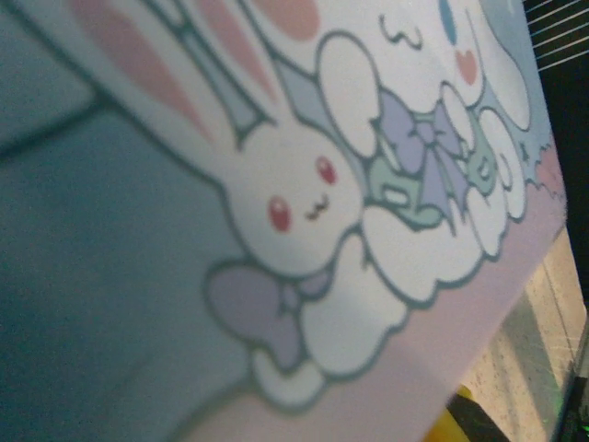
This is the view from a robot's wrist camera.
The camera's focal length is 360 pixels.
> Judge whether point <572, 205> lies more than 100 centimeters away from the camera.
no
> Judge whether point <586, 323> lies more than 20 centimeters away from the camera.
yes
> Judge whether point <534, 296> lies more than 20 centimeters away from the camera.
yes
